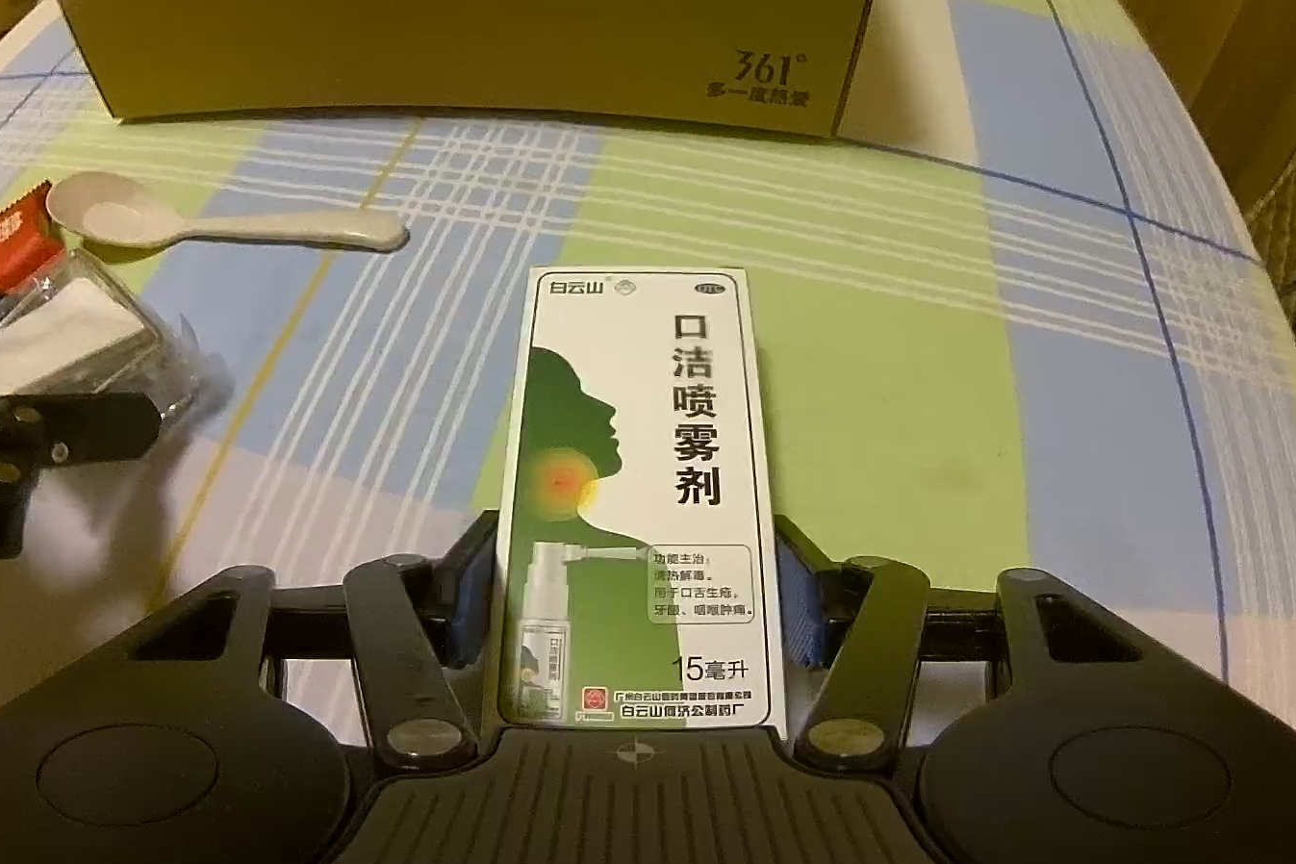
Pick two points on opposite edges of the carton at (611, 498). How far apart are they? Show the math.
True span ≈ 4.7 cm
Edges: (501, 498), (768, 498)
Span in the image = 768 − 501 = 267 px
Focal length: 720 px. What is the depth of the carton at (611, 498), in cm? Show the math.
Depth = focal length × true span / span in the image = 720 × 4.7 / 267 = 12.7 cm
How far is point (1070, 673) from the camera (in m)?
0.060
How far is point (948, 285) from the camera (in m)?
0.219
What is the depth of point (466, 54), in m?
0.237
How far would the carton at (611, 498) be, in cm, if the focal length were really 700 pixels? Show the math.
Depth = focal length × true span / span in the image = 700 × 4.7 / 267 = 12.3 cm
